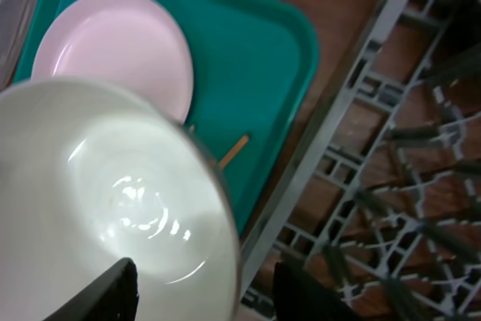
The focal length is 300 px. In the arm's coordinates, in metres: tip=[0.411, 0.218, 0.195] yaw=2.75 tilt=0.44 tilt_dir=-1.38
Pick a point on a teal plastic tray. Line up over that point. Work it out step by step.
Teal plastic tray: pixel (251, 36)
Going straight down, the gripper lands at: (223, 244)
Offset right in the image ≈ -0.008 m (as if seen from straight overhead; perspective puts the point's pixel right of the landing spot)
Offset up in the image ≈ 0.144 m
Image right, in the arm's axes = (cos(yaw), sin(yaw)) = (cos(2.75), sin(2.75)) = (-0.924, 0.382)
Image up, in the arm's axes = (-sin(yaw), cos(yaw)) = (-0.382, -0.924)
Move = offset right × image right + offset up × image up = -0.008 × (-0.924, 0.382) + 0.144 × (-0.382, -0.924) = (-0.048, -0.136) m
Goal = tip + move = (0.411, 0.218) + (-0.048, -0.136) = (0.363, 0.082) m
Distance to move = √((-0.048)² + (-0.136)²) = 0.144 m
Already lined up (within 0.02 m)? 0.144 ≥ 0.02, so no
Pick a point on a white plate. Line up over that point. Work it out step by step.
White plate: pixel (114, 41)
Going straight down, the gripper lands at: (223, 244)
Offset right in the image ≈ -0.150 m
Offset up in the image ≈ 0.150 m
Image right, in the arm's axes = (cos(yaw), sin(yaw)) = (cos(2.75), sin(2.75)) = (-0.924, 0.382)
Image up, in the arm's axes = (-sin(yaw), cos(yaw)) = (-0.382, -0.924)
Move = offset right × image right + offset up × image up = -0.150 × (-0.924, 0.382) + 0.150 × (-0.382, -0.924) = (0.081, -0.196) m
Goal = tip + move = (0.411, 0.218) + (0.081, -0.196) = (0.492, 0.022) m
Distance to move = √(0.081² + (-0.196)²) = 0.212 m
Already lined up (within 0.02 m)? 0.212 ≥ 0.02, so no
